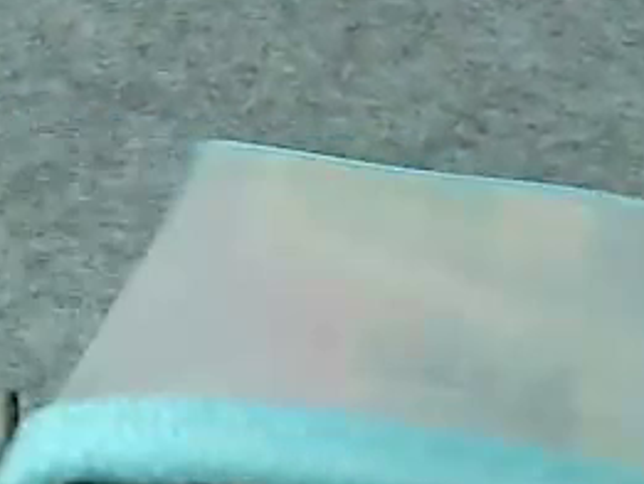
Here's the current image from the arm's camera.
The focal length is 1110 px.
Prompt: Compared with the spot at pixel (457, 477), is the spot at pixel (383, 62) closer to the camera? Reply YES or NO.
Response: NO.

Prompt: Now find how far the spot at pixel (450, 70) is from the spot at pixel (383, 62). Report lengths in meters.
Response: 0.020 m.

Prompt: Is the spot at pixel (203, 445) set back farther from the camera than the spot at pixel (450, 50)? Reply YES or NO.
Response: NO.

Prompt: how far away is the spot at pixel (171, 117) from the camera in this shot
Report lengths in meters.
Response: 0.317 m.

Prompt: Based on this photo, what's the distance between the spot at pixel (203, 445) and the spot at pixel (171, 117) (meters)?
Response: 0.231 m.

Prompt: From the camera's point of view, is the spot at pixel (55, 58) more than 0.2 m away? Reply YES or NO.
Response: YES.

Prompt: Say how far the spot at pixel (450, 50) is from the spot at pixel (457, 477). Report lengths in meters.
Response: 0.262 m.

